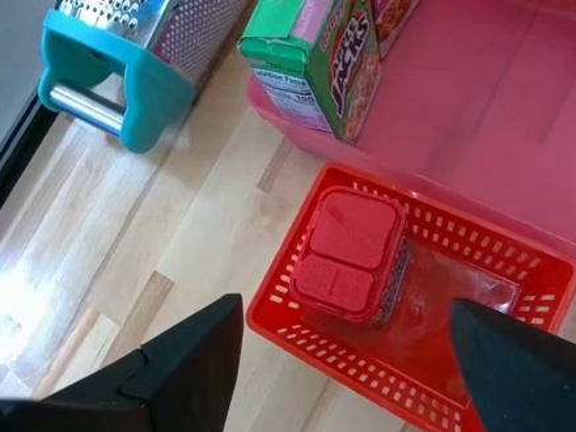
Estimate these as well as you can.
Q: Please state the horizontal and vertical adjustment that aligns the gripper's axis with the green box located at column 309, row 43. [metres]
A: Left: 0.010 m, up: 0.075 m.
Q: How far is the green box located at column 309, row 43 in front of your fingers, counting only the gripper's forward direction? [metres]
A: Roughly 0.129 m.
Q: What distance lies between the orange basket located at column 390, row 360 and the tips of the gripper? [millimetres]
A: Roughly 184 mm.
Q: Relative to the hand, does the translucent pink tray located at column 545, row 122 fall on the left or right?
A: Right.
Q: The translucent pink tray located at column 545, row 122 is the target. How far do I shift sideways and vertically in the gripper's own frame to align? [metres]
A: Right: 0.151 m, up: 0.033 m.
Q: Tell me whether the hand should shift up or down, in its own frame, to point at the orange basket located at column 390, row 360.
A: Down.
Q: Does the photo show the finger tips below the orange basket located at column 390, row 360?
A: No.
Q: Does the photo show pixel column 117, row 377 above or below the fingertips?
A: Below.
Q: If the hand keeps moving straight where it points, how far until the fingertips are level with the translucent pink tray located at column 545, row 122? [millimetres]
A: Roughly 203 mm.
